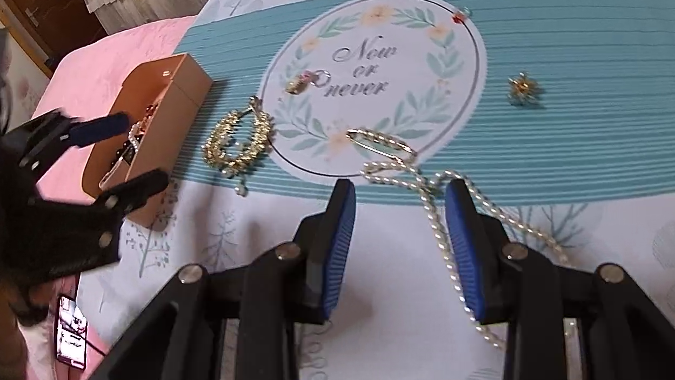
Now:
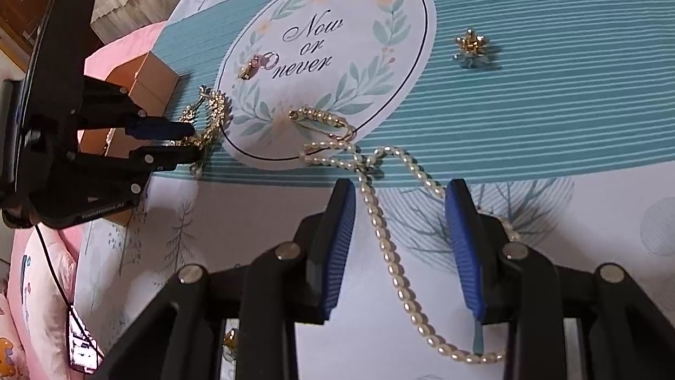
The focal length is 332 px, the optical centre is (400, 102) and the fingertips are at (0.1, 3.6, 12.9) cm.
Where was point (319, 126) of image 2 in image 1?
[380, 147]
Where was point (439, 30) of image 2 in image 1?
[489, 68]
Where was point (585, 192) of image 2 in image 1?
[611, 214]
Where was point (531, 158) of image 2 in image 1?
[571, 186]
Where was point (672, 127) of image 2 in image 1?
out of view
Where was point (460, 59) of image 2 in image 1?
[512, 98]
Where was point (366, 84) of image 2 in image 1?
[424, 112]
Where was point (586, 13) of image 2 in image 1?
[616, 64]
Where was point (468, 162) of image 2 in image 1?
[520, 187]
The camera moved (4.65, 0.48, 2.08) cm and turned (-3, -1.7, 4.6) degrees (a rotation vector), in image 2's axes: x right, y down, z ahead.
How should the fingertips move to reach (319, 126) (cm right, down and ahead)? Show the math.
In image 1: (380, 147)
Lens distortion: small
Without the rotation = (380, 147) rotated by (3, 1.7, -4.6) degrees = (393, 130)
Shift in x = 393 - 319 = 74 px
Pixels from centre = 393 - 400 = -7 px
Depth = (focal length * move right - pixels from centre * move ahead) / shift = (332 * 4.65 - (-7) * 2.08) / 74 = (1543.8 - (-14.56)) / 74 = 1558.36 / 74 = 21.1 cm
Right of the camera = (x - centre x) * depth / focal length = (319 - 400) * 21.1 / 332 = -5.1 cm
Down from the camera = (y - centre y) * depth / focal length = (126 - 102) * 21.1 / 332 = 1.5 cm
From the fingertips = (right, down, depth) - fingertips = (-5.1, 1.5, 21.1) - (0.1, 3.6, 12.9) = (-5.2, -2.1, 8.2) cm
Between the fingers? no
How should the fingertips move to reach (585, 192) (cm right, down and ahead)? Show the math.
In image 1: (611, 214)
Lens distortion: too large to triangulate
Depth ~ 13.8 cm
Right of the camera ~ 8.9 cm
Down from the camera ~ 4.3 cm
From the fingertips = (right, down, depth) - fingertips = (8.9, 4.3, 13.8) - (0.1, 3.6, 12.9) = (8.8, 0.7, 0.9) cm
Between the fingers? no
